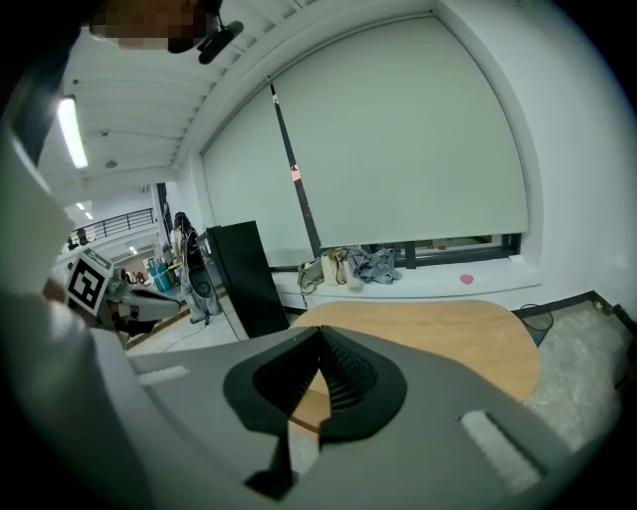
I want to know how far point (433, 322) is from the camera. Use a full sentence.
The estimated depth of point (433, 322) from the camera is 465mm.
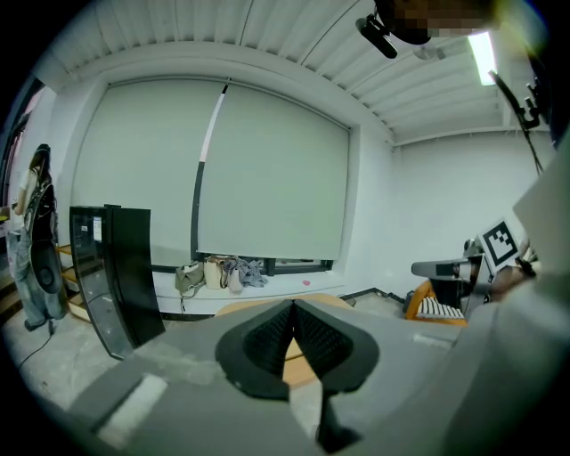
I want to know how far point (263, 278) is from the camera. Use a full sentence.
The estimated depth of point (263, 278) from the camera is 1267mm.
